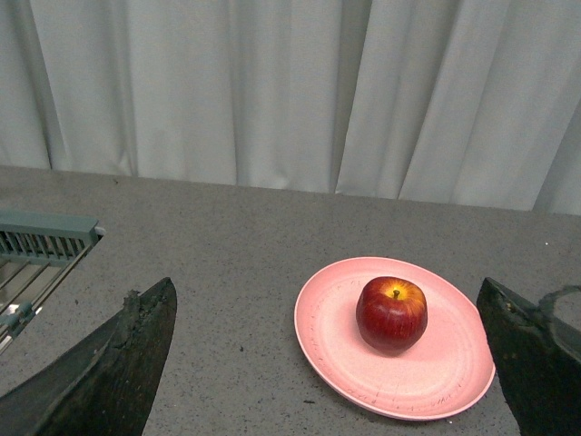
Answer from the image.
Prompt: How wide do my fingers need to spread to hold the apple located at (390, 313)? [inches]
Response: About 2.9in.

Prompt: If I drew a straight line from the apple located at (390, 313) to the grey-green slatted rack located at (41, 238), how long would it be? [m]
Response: About 0.585m.

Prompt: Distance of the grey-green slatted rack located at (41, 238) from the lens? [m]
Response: About 0.613m.

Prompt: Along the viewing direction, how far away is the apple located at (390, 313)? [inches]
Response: About 14.6in.

